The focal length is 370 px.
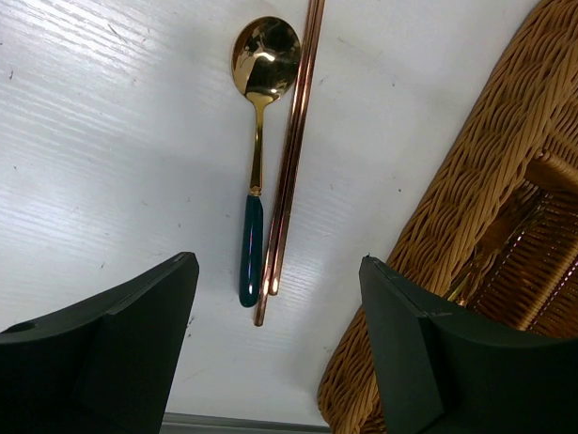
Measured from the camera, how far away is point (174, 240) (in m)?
0.236

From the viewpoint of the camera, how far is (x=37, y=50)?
182 millimetres

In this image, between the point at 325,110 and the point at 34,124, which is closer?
the point at 34,124

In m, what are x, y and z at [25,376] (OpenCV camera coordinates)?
(-0.040, 0.024, 0.056)

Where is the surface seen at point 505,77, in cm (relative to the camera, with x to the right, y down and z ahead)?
(14.6, -9.4, 24.8)

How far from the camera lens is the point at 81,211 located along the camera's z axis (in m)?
0.215

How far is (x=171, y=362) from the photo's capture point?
0.401ft

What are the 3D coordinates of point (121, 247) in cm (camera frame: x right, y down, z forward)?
(-10.4, 1.9, 22.9)

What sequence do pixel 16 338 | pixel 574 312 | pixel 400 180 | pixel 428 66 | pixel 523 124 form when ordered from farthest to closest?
1. pixel 574 312
2. pixel 400 180
3. pixel 428 66
4. pixel 523 124
5. pixel 16 338

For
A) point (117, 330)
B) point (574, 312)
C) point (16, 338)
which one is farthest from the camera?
point (574, 312)

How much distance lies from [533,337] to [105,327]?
0.284ft

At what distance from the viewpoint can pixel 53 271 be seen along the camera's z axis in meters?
0.222

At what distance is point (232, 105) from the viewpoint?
0.714 ft

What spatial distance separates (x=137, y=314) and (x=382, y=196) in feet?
0.684

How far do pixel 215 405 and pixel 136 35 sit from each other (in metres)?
0.268

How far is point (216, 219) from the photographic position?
0.786ft

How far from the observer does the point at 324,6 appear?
21.2 centimetres

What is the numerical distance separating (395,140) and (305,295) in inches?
5.14

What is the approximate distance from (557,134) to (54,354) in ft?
1.148

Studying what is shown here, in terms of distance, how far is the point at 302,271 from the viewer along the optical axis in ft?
0.892

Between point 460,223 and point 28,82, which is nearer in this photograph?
point 28,82

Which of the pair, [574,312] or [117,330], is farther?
[574,312]

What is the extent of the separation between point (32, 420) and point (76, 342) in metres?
0.013
